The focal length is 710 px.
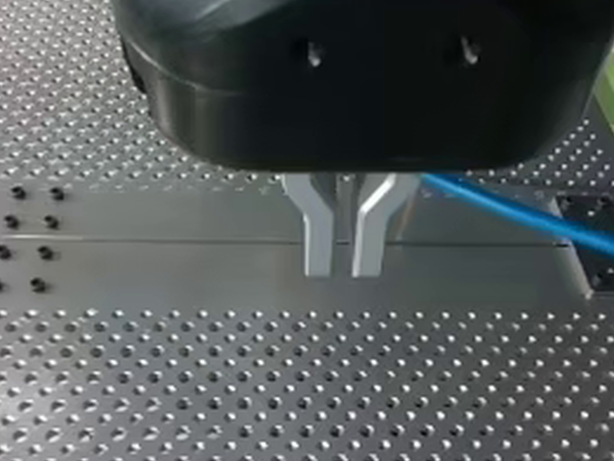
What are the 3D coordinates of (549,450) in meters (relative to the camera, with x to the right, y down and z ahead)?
(0.158, 0.144, 0.474)

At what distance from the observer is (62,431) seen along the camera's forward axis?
448 mm

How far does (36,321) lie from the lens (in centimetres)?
49.7

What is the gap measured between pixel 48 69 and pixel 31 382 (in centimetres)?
32.9

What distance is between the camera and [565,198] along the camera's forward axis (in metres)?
0.617

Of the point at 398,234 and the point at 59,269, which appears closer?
the point at 59,269

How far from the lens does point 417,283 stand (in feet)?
1.810

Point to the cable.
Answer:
(594, 243)

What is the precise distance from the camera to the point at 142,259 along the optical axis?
0.540 m

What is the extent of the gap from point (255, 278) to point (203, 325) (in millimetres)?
57

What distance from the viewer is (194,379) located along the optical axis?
48.0 centimetres

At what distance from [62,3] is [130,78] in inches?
5.69

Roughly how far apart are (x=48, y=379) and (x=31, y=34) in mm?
389

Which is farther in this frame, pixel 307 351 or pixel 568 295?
pixel 568 295

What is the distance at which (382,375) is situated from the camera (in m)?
0.500

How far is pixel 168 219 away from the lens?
56.8 centimetres

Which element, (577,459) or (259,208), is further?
(259,208)

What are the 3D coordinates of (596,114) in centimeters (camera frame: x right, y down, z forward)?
(28.1, -11.3, 70.5)
